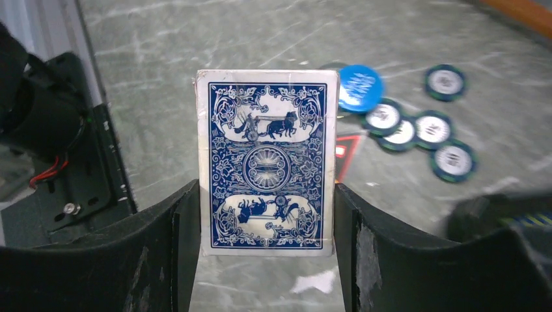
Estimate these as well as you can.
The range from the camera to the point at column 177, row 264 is 101 millimeters.
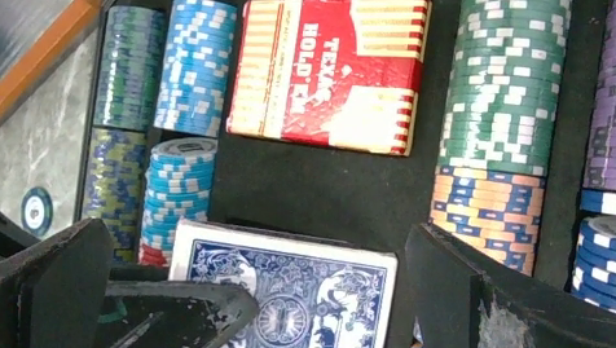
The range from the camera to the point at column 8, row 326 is 93 millimeters.
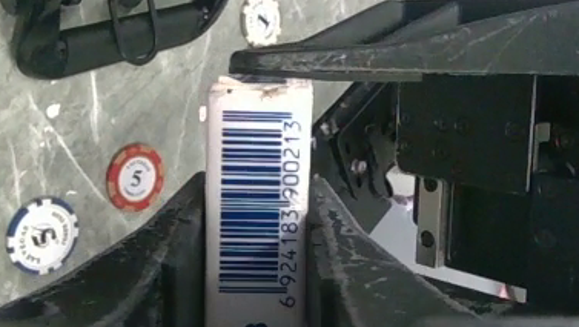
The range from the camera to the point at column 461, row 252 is 238 millimeters.
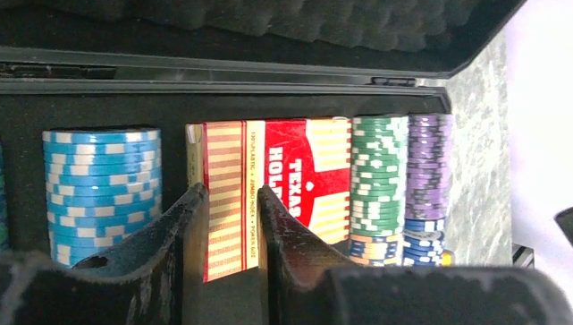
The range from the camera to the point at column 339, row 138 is 199 millimeters.
